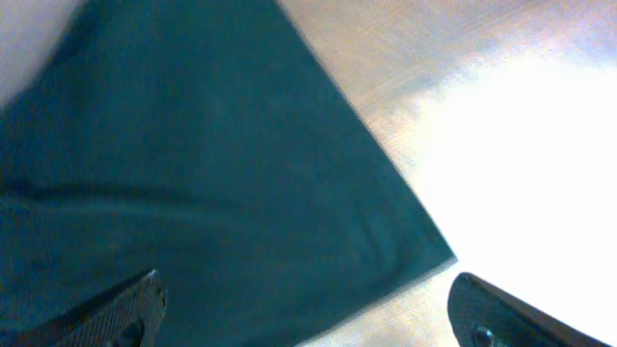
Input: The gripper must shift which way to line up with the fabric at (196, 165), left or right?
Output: left
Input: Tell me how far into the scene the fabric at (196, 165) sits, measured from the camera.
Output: 30.5 centimeters
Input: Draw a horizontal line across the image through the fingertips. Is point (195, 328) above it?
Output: no
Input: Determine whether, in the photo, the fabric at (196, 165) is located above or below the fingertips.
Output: above
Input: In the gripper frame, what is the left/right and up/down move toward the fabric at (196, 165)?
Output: 10.8 centimeters to the left, 4.9 centimeters down
